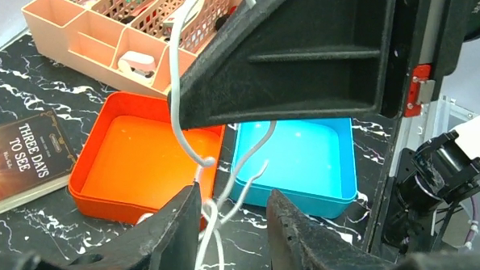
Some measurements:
Question: Would a 50 centimetres advance of the TCP along its approach vector fall short of the shallow orange plastic tray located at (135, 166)? Write 1 for yes and 0 for no.
Answer: 0

Question: How big is the sideways gap from the hand to the shallow orange plastic tray, and which way? In centimetres, please.
Answer: Left by 15.1 centimetres.

